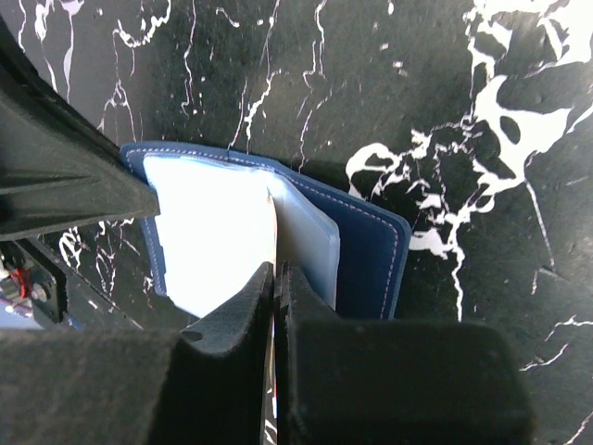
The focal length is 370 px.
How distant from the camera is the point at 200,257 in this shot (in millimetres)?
200

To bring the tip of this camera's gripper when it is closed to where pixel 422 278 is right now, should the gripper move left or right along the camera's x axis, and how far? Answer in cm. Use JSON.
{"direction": "right", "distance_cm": 6.0}

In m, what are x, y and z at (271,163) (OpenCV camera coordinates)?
(-0.012, -0.028, 0.165)

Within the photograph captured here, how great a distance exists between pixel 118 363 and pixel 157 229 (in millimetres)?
189

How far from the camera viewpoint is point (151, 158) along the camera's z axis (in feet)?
0.600

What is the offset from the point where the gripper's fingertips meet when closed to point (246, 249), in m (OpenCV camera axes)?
(-0.017, -0.005, 0.032)

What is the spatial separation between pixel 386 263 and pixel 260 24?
11.0 centimetres

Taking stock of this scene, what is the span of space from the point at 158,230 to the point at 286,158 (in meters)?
0.094

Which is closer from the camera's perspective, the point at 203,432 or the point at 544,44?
the point at 203,432

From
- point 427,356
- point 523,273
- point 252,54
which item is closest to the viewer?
point 427,356

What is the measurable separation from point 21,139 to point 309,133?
0.403 feet

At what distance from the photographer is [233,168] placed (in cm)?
17.0

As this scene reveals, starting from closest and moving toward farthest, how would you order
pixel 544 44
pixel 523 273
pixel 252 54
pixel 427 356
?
pixel 427 356 < pixel 544 44 < pixel 523 273 < pixel 252 54

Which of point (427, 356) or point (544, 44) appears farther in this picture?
point (544, 44)

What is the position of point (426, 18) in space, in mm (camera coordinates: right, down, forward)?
(42, -67, 117)

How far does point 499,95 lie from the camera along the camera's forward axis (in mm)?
114

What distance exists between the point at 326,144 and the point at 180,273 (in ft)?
0.390

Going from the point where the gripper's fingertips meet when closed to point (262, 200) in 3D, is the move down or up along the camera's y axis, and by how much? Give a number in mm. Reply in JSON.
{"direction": "up", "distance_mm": 28}

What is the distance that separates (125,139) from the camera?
21.3 centimetres

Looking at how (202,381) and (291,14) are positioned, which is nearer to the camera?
(202,381)

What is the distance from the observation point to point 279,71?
0.489ft

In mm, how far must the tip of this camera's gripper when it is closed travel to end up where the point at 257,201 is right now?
36

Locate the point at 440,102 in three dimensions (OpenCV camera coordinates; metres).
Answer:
(0.049, -0.042, 0.124)

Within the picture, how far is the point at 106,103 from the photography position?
210 mm

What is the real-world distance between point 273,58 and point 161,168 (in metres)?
0.079

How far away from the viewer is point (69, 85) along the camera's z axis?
221 millimetres

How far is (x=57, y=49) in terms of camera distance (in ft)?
0.704
